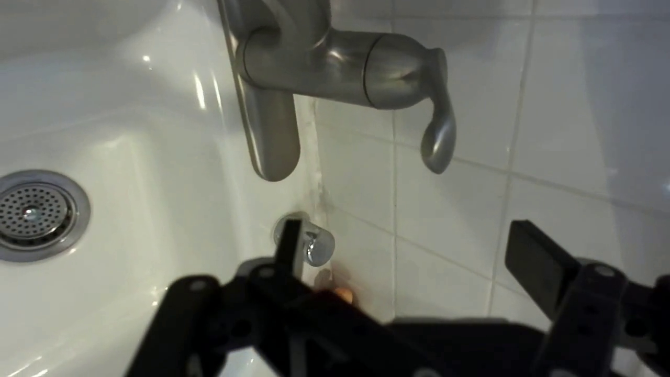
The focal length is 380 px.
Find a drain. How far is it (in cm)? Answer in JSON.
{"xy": [45, 207], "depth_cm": 46.2}
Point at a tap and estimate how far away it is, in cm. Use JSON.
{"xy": [373, 69], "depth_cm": 25.3}
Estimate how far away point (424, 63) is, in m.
0.241
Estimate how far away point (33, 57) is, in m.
0.284
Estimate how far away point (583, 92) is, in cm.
24.4
